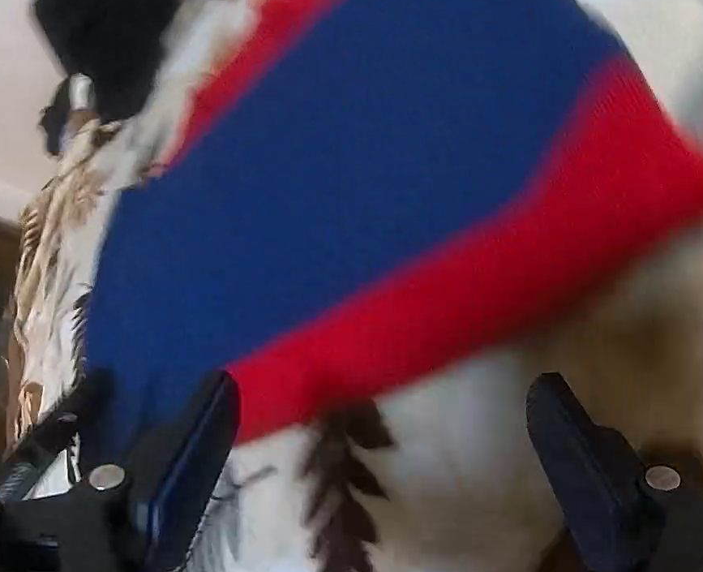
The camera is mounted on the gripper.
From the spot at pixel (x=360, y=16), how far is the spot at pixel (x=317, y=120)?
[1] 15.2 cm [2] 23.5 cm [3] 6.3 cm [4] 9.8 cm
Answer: [3]
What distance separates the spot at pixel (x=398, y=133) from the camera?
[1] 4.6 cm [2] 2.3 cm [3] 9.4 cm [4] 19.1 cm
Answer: [4]
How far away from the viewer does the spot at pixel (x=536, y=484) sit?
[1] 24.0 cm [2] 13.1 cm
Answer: [2]
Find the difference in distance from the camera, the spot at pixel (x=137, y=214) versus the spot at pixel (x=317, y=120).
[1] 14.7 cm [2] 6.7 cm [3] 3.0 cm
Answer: [1]
